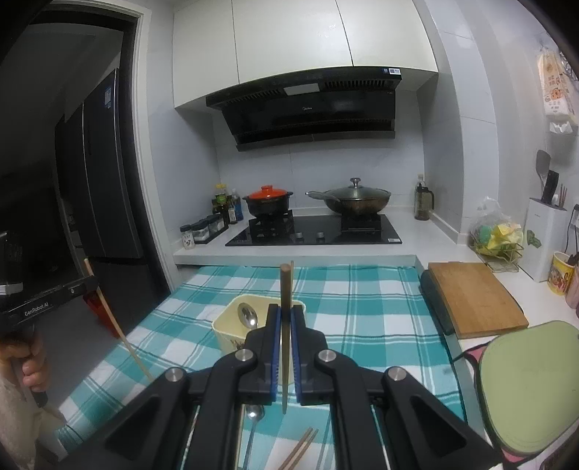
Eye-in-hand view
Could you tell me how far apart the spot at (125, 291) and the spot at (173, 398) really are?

Straight line: 1476 mm.

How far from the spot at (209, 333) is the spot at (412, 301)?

About 563 mm, straight-line.

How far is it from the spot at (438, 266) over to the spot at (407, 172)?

It comes to 757 mm.

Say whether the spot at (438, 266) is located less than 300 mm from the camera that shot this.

Nope

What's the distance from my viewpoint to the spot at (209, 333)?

Roughly 526 mm from the viewpoint.

